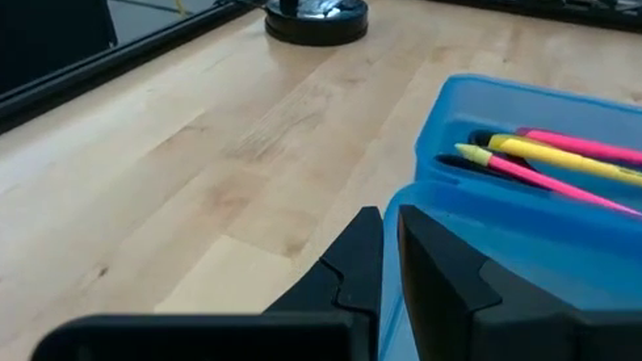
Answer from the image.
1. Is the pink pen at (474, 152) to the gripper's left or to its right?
Right.
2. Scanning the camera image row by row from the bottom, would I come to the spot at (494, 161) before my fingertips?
No.
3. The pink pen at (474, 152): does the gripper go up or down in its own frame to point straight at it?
Down.
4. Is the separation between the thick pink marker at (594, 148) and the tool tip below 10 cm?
No.
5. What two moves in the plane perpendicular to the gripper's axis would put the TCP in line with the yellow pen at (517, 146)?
11.0 cm to the right and 4.6 cm down.
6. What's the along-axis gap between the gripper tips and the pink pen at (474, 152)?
17.8 cm.
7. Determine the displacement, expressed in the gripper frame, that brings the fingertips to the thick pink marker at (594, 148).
17.3 cm to the right, 5.3 cm down and 19.6 cm forward.
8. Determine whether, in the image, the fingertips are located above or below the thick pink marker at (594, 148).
Below.
